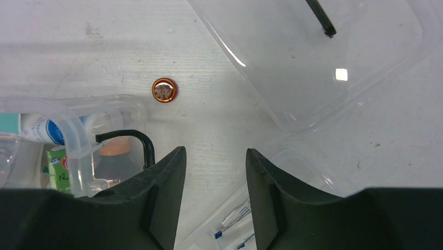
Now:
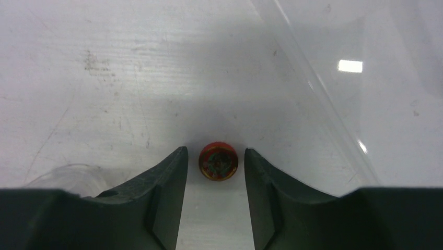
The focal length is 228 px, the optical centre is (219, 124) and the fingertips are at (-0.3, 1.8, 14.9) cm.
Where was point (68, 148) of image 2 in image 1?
[75, 84]
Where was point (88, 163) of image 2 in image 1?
[87, 93]
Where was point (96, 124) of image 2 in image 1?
[92, 68]
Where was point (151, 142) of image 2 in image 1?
[124, 79]
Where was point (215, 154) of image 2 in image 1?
[161, 83]
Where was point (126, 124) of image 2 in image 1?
[109, 68]
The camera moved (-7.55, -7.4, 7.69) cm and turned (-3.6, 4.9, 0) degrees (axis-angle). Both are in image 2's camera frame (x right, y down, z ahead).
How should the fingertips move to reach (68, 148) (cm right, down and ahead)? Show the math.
In image 1: (75, 84)
Lens distortion: small
Corrected for the turn = (75, 84) rotated by (3.6, -4.9, 0) degrees = (44, 66)
Disparity in y = 66 - 148 = -82 px
Pixels from centre = 66 - 124 = -58 px
Depth = (focal length * move down - pixels from centre * move ahead) / disparity = (228 * (-7.4) - (-58) * 7.69) / (-82) = (-1687.2 - (-446.02)) / (-82) = -1241.18 / (-82) = 15.1 cm
Right of the camera: about -10.2 cm
Down from the camera: about 1.6 cm
From the fingertips = (right, down, depth) - fingertips = (-10.2, 1.6, 15.1) - (-0.3, 1.8, 14.9) = (-9.9, -0.2, 0.2) cm
Between the fingers? no
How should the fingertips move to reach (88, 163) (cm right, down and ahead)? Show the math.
In image 1: (87, 93)
Lens distortion: small
Corrected for the turn = (87, 93) rotated by (3.6, -4.9, 0) degrees = (58, 76)
Disparity in y = 76 - 163 = -87 px
Pixels from centre = 76 - 124 = -48 px
Depth = (focal length * move down - pixels from centre * move ahead) / disparity = (228 * (-7.4) - (-48) * 7.69) / (-87) = (-1687.2 - (-369.12)) / (-87) = -1318.08 / (-87) = 15.2 cm
Right of the camera: about -8.9 cm
Down from the camera: about 2.6 cm
From the fingertips = (right, down, depth) - fingertips = (-8.9, 2.6, 15.2) - (-0.3, 1.8, 14.9) = (-8.6, 0.8, 0.3) cm
Between the fingers? no
